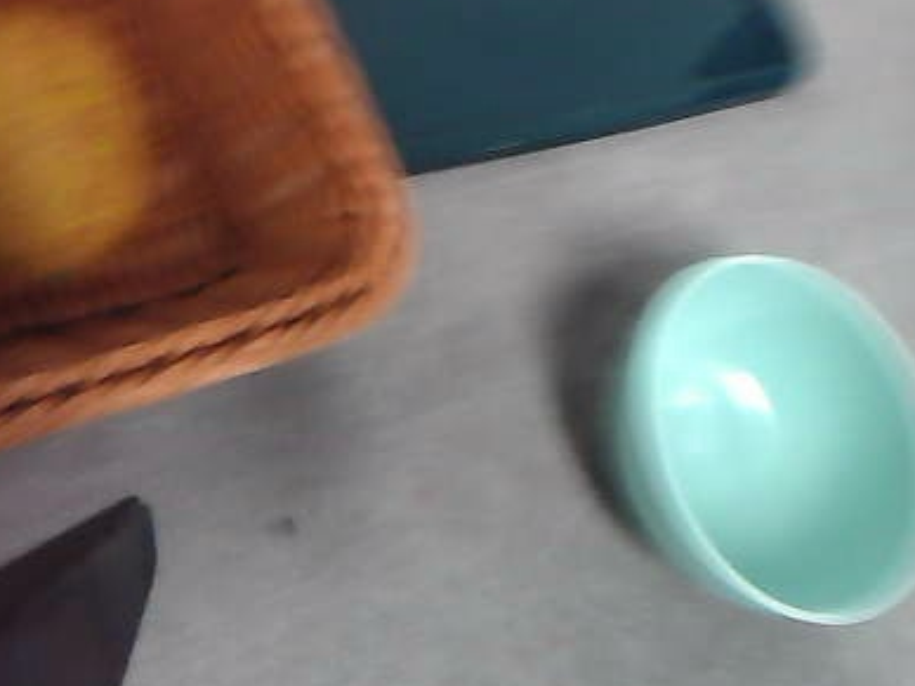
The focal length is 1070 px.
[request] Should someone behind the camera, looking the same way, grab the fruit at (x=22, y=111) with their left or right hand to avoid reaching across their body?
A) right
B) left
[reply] B
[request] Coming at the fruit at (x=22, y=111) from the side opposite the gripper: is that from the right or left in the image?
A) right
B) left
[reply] B
